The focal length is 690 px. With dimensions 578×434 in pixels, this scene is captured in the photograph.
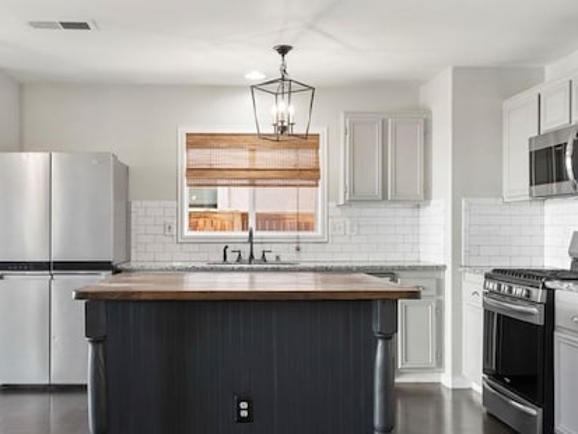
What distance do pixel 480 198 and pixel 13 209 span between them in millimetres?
3708

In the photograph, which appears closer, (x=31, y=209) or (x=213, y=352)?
(x=213, y=352)

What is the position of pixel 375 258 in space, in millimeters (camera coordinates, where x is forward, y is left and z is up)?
(6354, -793, -381)

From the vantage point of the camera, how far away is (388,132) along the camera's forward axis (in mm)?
5986

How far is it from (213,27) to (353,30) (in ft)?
3.01

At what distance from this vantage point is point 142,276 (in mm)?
3615

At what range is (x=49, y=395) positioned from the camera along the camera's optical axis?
16.7ft

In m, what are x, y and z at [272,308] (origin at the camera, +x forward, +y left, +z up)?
(3.21, 0.08, -0.43)

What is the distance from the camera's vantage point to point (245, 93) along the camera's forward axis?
20.6ft

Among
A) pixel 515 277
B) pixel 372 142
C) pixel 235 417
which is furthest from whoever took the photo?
pixel 372 142

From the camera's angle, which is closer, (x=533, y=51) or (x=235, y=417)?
(x=235, y=417)

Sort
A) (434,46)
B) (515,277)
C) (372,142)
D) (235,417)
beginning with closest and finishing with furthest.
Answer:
1. (235,417)
2. (515,277)
3. (434,46)
4. (372,142)

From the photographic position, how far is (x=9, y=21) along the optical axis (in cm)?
427

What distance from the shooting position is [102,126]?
615 centimetres

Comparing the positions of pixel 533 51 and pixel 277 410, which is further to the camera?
pixel 533 51

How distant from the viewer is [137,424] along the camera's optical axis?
3.14 meters

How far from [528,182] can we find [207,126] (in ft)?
9.14

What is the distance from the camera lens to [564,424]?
380 cm

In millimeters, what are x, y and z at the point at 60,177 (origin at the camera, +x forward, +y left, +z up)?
(5328, 1804, 317)

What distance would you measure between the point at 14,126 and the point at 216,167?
1817mm

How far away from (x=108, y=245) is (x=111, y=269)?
0.64 ft

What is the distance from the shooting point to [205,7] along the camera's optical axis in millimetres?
4066

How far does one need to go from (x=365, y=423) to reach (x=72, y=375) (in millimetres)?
2913
